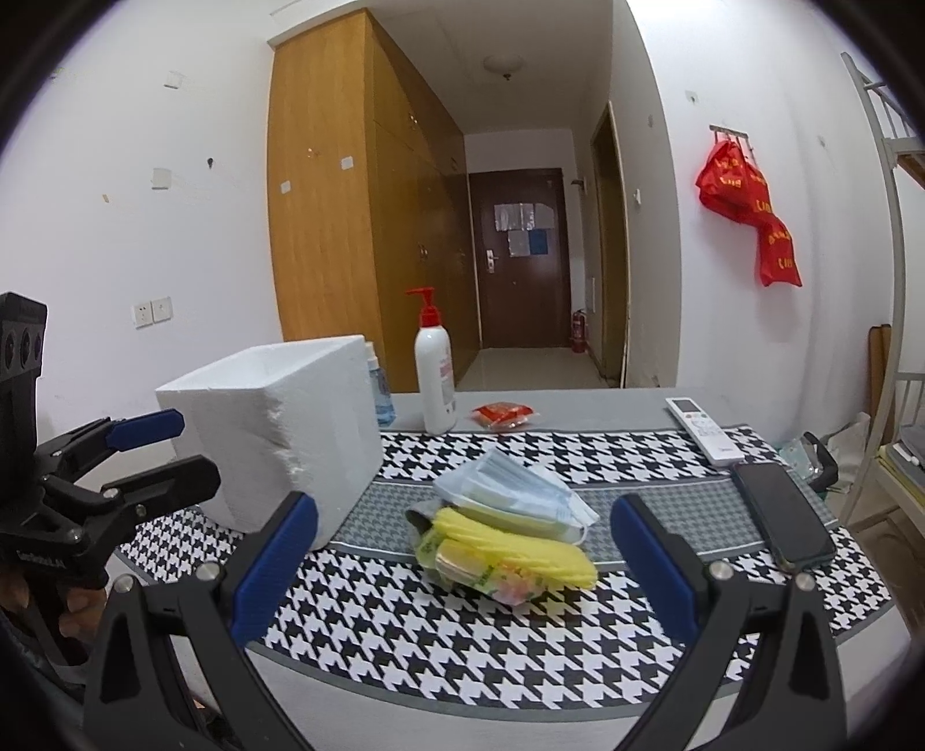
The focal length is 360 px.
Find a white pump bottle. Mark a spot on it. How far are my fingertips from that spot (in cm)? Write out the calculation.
Where the fingertips would meet: at (465, 491), depth ≈ 12.9 cm
White pump bottle: at (435, 376), depth ≈ 46.4 cm
Forward = object depth - fingertip depth = 46.4 - 12.9 = 33.5 cm
Right of the fingertips ≈ -3.7 cm
Down from the fingertips ≈ -5.9 cm
Straight-line distance = √(forward² + right² + down²) = √(33.5² + (-3.7)² + (-5.9)²) = 34.2 cm
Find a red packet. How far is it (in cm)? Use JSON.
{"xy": [502, 415], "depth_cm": 48.4}
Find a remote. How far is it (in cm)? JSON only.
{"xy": [703, 431], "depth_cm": 37.6}
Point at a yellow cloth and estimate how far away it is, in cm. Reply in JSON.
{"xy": [521, 546], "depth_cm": 21.9}
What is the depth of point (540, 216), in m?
3.447
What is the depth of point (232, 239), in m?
1.240
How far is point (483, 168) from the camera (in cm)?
336.9
